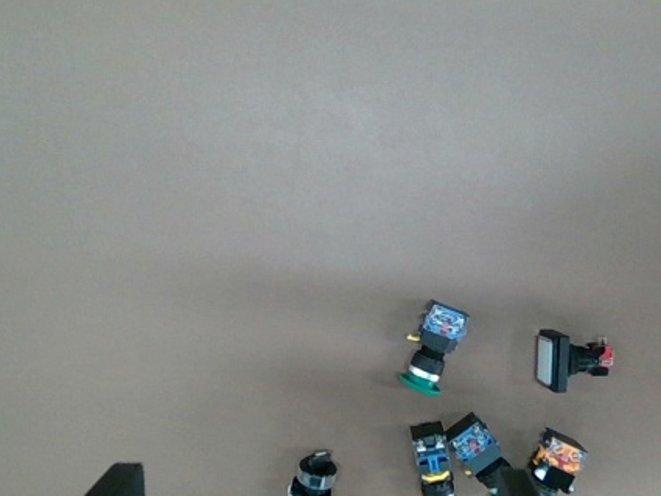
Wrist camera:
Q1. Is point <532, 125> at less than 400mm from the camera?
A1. no

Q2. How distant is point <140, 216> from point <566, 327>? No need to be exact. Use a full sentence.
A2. The estimated distance from point <140, 216> to point <566, 327> is 397mm.

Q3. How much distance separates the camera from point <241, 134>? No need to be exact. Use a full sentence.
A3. Point <241, 134> has a depth from the camera of 538mm.

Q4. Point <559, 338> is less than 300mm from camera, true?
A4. no

